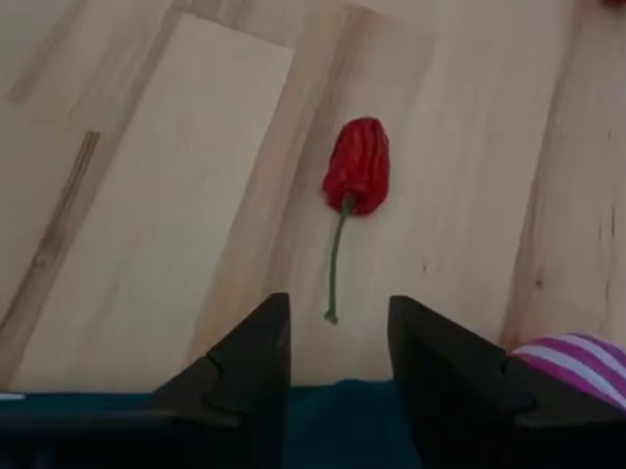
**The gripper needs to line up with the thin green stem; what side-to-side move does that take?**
Right 0.007 m.

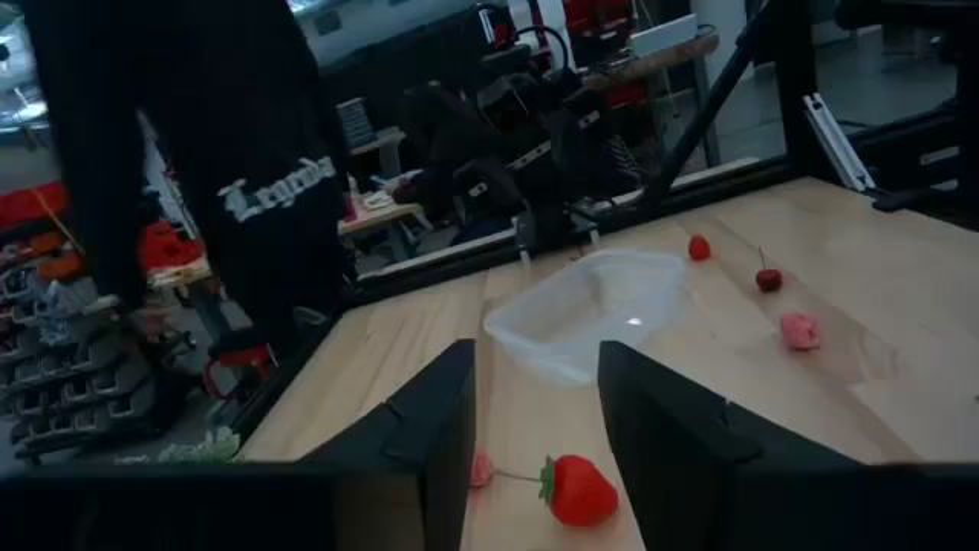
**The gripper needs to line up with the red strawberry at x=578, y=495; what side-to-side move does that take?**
Right 0.039 m.

